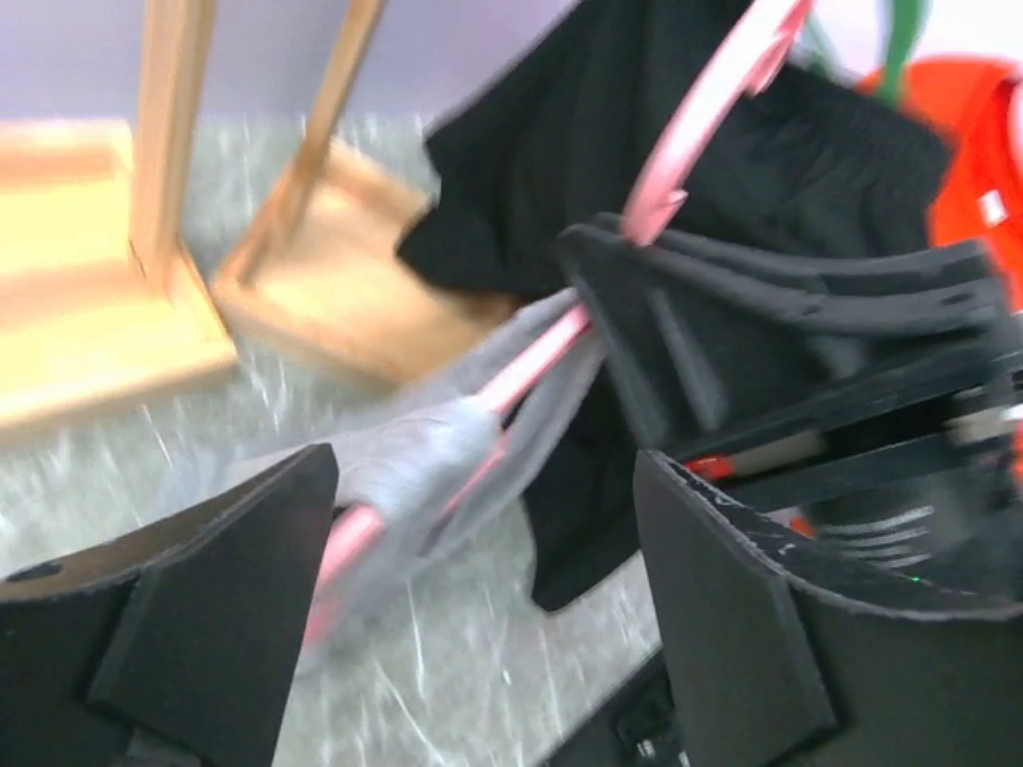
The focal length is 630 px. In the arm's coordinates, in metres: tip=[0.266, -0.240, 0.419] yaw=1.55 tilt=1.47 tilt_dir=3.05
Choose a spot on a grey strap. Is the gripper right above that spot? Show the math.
Grey strap: at (419, 456)
Spot straight below the gripper: (444, 491)
Offset right in the picture ≈ -0.010 m
Offset up in the picture ≈ 0.007 m
Picture right, in the arm's axes = (cos(yaw), sin(yaw)) = (cos(1.55), sin(1.55)) = (0.021, 1.000)
Picture up, in the arm's axes = (-sin(yaw), cos(yaw)) = (-1.000, 0.021)
Move = offset right × picture right + offset up × picture up = -0.010 × (0.021, 1.000) + 0.007 × (-1.000, 0.021) = (-0.007, -0.010) m
New position = tip + move = (0.266, -0.240) + (-0.007, -0.010) = (0.259, -0.250) m
Distance to move = √((-0.007)² + (-0.010)²) = 0.012 m
Lined up (within 0.02 m)? 0.012 < 0.02, so yes
